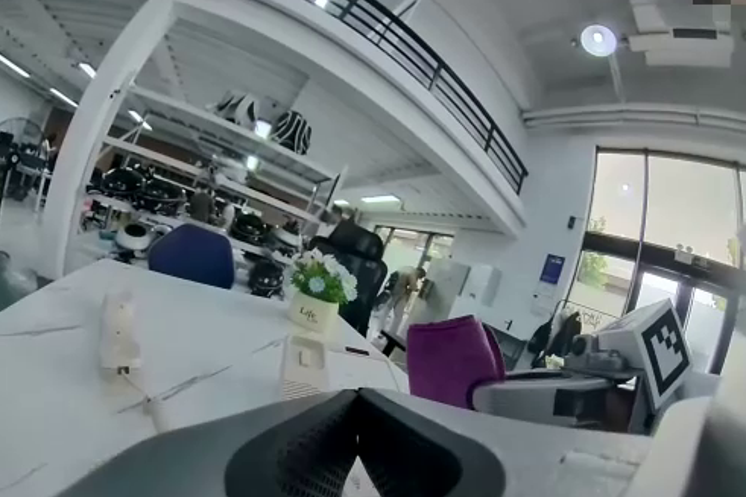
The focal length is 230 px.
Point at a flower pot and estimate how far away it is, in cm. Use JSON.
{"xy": [315, 315], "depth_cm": 54.1}
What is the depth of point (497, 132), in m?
2.847
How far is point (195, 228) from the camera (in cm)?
103.1
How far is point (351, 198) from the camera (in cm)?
515.1
